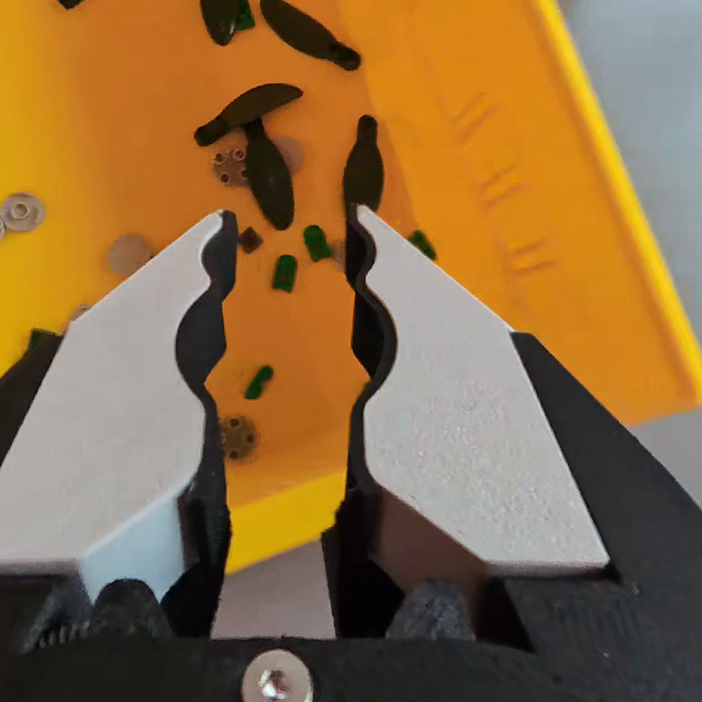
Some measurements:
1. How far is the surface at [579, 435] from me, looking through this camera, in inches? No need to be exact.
I'd say 3 inches.
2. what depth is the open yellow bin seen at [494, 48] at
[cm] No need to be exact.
It's about 16 centimeters away.
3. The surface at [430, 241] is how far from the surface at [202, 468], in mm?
They're about 178 millimeters apart.
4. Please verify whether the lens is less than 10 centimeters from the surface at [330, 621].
No
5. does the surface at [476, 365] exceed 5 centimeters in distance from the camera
Yes
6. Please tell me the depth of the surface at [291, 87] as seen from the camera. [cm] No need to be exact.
23 centimeters, roughly.
